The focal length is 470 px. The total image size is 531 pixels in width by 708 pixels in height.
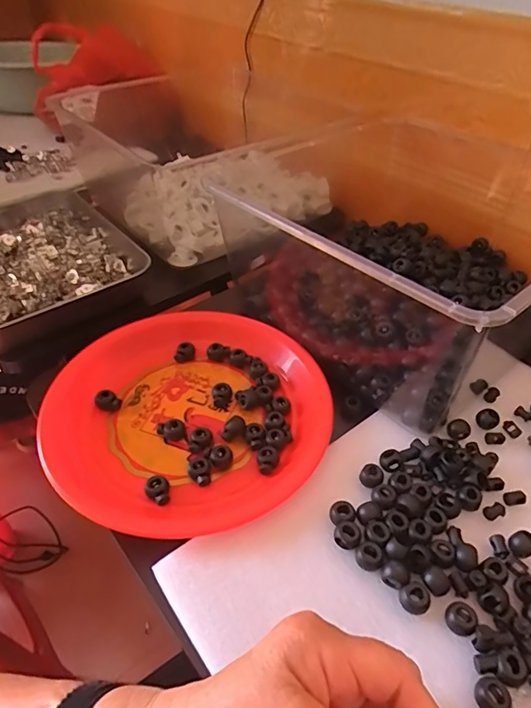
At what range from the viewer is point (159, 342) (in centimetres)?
45.5

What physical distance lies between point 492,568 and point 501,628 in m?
0.035

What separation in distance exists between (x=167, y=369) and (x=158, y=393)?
31 millimetres

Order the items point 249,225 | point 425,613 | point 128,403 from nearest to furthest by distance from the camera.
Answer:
point 425,613 < point 128,403 < point 249,225

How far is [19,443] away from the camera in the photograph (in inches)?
45.67

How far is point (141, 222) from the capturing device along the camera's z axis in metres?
0.585

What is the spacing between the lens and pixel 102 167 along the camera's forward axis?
2.501 ft

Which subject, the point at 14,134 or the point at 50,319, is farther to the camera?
the point at 14,134

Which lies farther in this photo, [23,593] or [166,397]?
[23,593]

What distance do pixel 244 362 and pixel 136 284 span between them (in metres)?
0.145

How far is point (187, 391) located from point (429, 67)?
0.433 m

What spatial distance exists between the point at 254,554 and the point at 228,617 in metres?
0.039

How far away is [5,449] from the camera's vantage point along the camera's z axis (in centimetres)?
118.4

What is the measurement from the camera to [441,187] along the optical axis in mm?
572

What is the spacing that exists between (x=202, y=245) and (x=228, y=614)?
0.408m

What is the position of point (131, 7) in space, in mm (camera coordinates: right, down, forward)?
(-218, -563, 768)

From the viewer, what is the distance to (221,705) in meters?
0.202

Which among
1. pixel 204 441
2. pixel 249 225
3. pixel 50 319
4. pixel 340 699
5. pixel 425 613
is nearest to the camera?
pixel 340 699

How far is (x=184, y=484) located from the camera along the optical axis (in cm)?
35.8

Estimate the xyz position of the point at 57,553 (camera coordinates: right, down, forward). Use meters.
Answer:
(-0.447, 0.430, 1.019)

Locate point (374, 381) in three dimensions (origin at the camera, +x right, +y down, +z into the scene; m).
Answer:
(0.092, 0.023, 0.402)

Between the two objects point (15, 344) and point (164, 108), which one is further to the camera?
point (164, 108)

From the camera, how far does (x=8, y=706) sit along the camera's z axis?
0.241 meters
